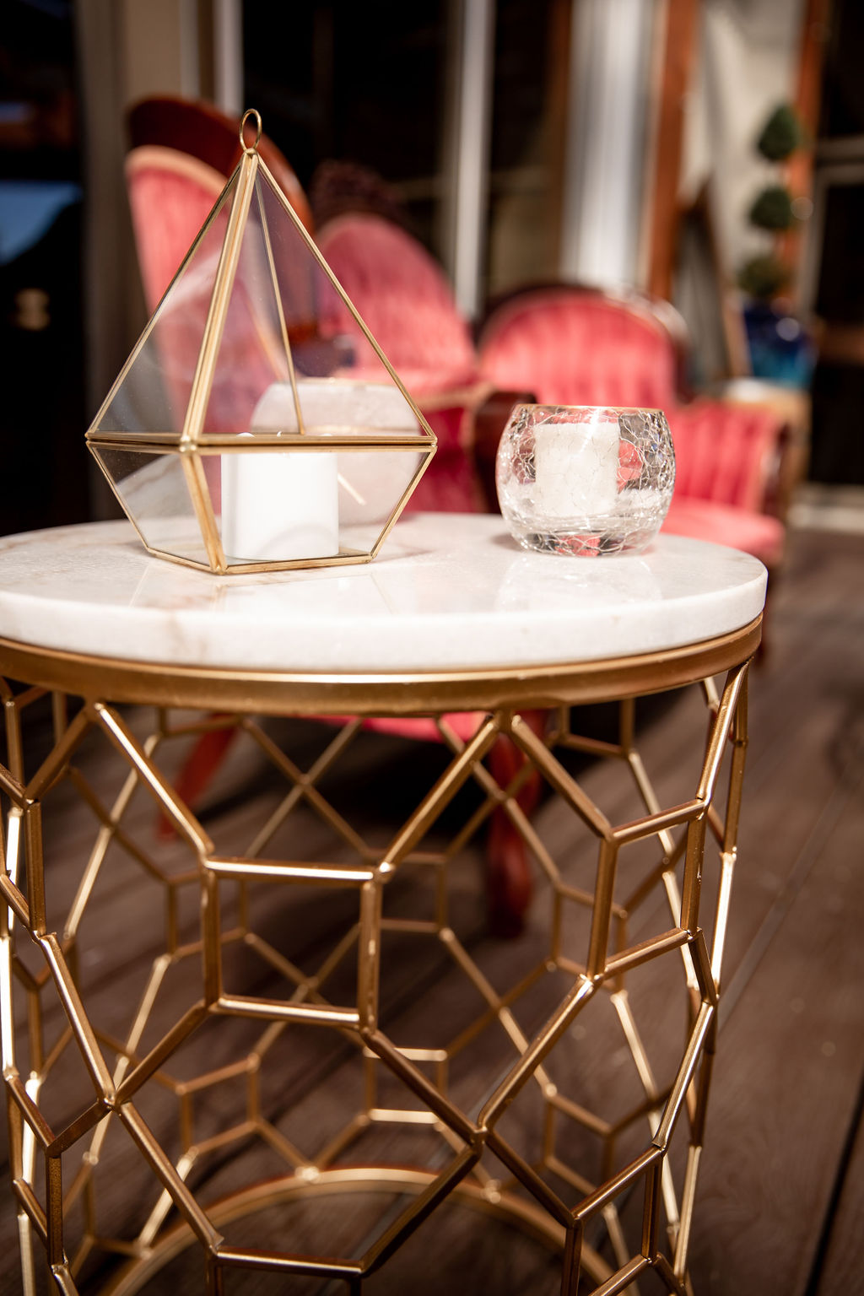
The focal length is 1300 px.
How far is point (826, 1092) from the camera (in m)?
0.98
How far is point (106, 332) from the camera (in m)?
1.82
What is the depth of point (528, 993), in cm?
109.2
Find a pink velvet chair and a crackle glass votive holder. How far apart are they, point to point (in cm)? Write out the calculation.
Pink velvet chair: at (645, 376), depth ≈ 215.0 cm
Crackle glass votive holder: at (585, 477), depth ≈ 69.4 cm
Difference in the image plane ≈ 44.8 cm
Depth difference = 215.0 - 69.4 = 145.6 cm
Total distance = sqrt(difference in the image plane^2 + depth difference^2) = sqrt(44.8^2 + 145.6^2) = 152.3 cm
